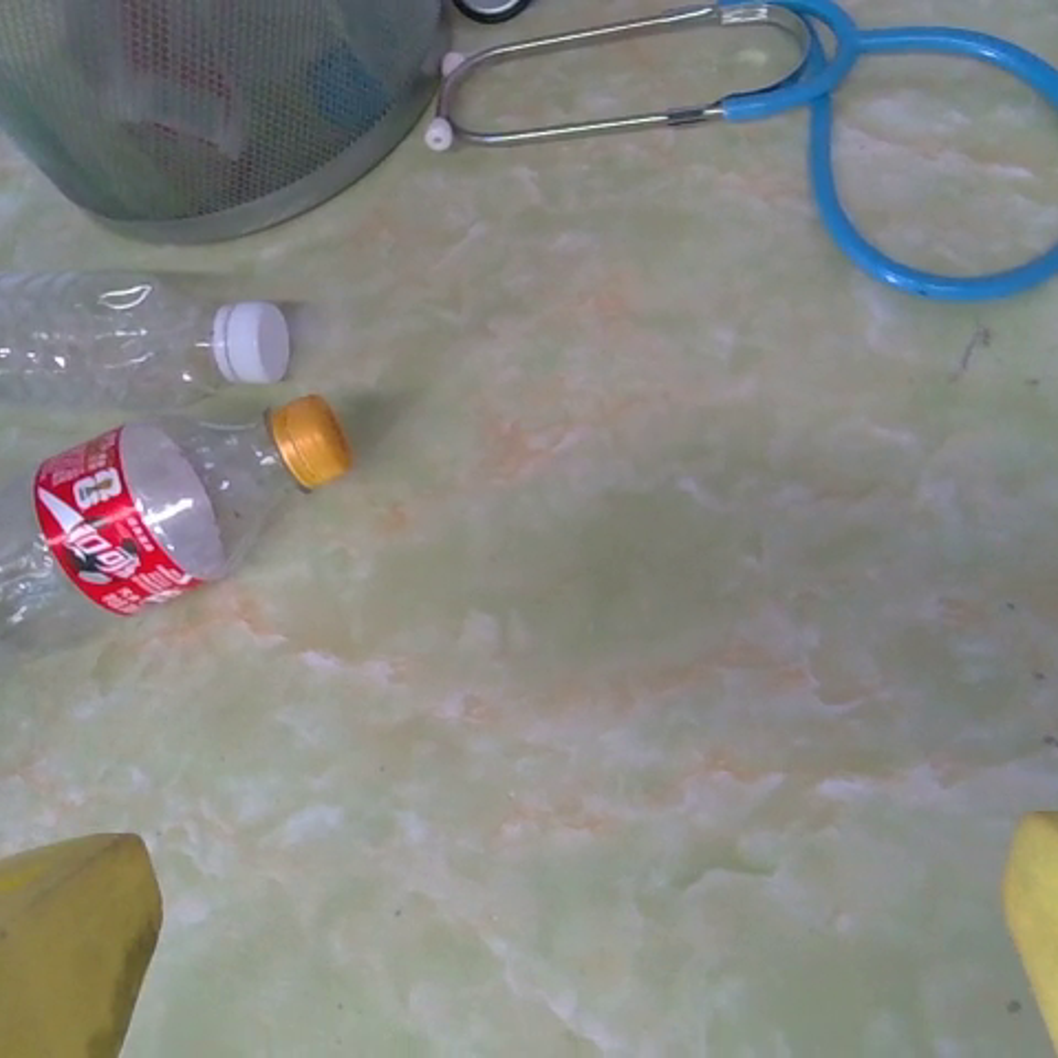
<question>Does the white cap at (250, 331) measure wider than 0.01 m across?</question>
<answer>Yes.</answer>
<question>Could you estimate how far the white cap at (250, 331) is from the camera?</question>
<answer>The white cap at (250, 331) sits about 32.8 cm away.</answer>
